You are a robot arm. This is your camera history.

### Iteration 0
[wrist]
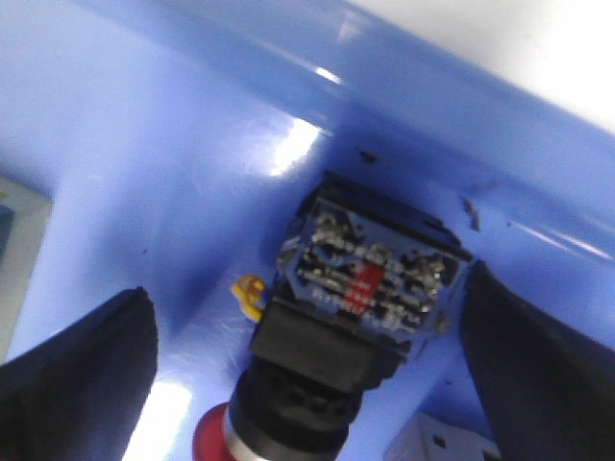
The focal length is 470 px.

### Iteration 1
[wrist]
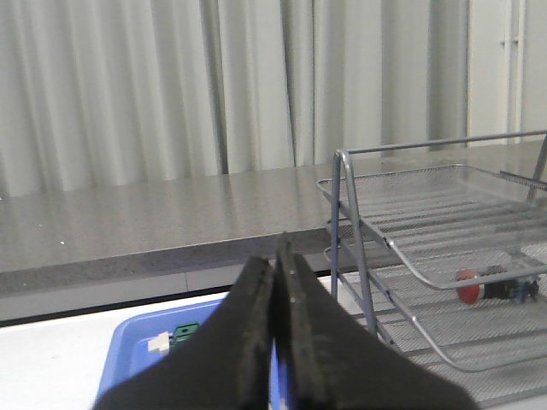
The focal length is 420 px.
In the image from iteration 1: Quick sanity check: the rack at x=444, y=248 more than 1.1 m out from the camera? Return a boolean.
false
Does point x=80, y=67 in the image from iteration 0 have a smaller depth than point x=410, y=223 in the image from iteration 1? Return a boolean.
true
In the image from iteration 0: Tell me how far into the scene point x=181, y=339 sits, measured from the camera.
0.131 m
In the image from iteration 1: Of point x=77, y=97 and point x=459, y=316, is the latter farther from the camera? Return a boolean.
false
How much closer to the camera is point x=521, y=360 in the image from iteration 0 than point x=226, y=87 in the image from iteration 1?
1.084 m
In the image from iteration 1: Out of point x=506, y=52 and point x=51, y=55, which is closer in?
point x=51, y=55
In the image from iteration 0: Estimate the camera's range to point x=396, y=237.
0.089 m
